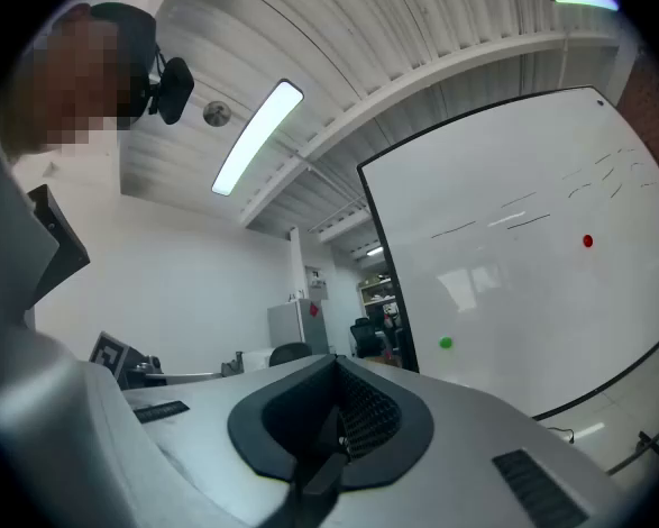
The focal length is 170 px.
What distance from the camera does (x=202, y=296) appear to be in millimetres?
2036

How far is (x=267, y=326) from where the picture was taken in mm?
2594

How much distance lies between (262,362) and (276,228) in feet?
8.950

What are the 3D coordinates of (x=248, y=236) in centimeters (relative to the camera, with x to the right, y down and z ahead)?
(-147.3, -50.4, 295.0)

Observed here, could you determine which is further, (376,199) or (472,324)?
(376,199)

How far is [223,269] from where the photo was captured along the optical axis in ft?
7.883

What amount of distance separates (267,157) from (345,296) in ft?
11.482

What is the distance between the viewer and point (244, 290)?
2.530 meters

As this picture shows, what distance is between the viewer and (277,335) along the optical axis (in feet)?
7.730

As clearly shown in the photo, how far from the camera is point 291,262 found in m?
3.492

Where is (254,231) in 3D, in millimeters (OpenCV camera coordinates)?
(-1421, -607, 3073)

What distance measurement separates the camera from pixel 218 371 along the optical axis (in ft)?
5.862

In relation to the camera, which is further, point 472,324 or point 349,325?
point 349,325

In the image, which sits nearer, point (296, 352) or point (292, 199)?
point (296, 352)

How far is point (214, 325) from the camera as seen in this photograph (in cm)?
201.8

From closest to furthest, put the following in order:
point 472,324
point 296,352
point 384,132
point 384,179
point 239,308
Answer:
point 472,324 → point 384,179 → point 296,352 → point 384,132 → point 239,308

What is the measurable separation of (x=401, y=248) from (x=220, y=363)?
253.5 cm

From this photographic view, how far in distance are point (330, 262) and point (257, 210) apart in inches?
81.47

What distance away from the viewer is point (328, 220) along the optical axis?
144.31 inches

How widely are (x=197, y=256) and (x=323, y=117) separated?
2.471 m

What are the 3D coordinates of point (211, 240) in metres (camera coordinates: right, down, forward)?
(-1.858, -0.369, 2.402)

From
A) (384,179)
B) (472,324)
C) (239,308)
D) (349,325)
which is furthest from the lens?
(349,325)

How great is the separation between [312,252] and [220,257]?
6.054 feet
